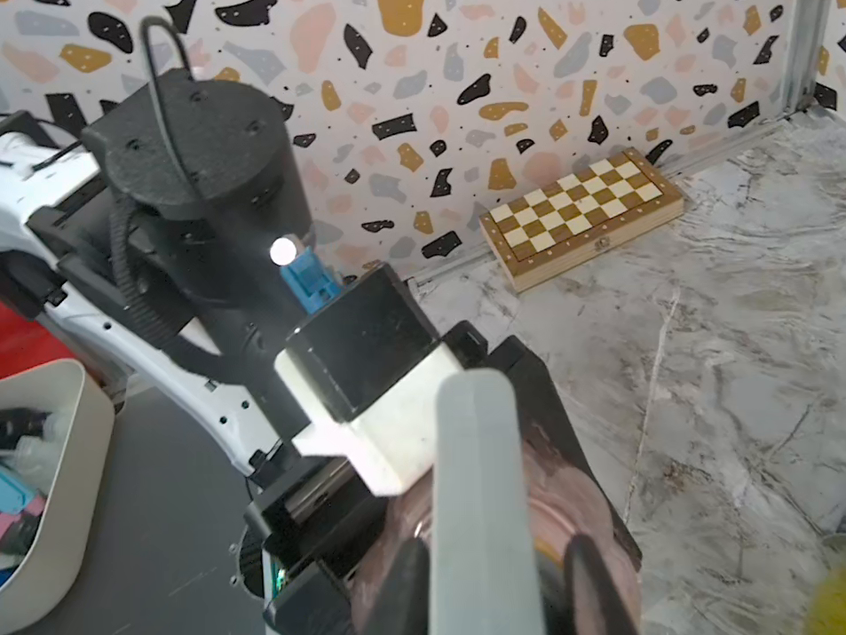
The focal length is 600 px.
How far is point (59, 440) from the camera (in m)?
0.66
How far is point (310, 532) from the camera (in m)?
0.20
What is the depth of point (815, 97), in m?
0.90
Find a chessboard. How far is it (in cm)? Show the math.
Pixel: (583, 215)
Edges: (497, 254), (662, 176)
Size in pixels = √((662 - 497)² + (254 - 176)²) = 183 px
Actual size ≈ 23.9 cm
Distance from the camera = focal length · actual size / size in pixels = 600 · 23.9 / 183 = 78.4 cm
